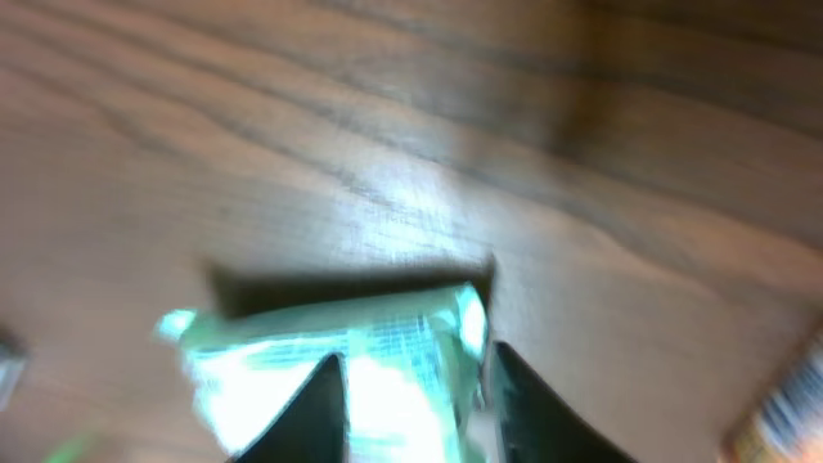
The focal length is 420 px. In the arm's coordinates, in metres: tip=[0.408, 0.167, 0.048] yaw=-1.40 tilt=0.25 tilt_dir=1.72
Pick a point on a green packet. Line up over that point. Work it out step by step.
Green packet: at (406, 338)
Where the gripper would land: (448, 267)
Gap right in the picture ~ -0.009 m
Gap up in the picture ~ -0.018 m
Picture right, in the arm's axes = (cos(yaw), sin(yaw)) = (cos(-1.40), sin(-1.40)) = (0.170, -0.985)
Picture up, in the arm's axes = (-sin(yaw), cos(yaw)) = (0.985, 0.170)
Move = gap right * picture right + gap up * picture up = -0.009 * (0.170, -0.985) + (-0.018) * (0.985, 0.170) = (-0.019, 0.006) m
Goal = tip + move = (0.408, 0.167) + (-0.019, 0.006) = (0.389, 0.173) m
Length of the move = sqrt((-0.019)**2 + 0.006**2) = 0.01992 m
Lined up before the move (within 0.02 m)? 0.01992 < 0.02, so yes
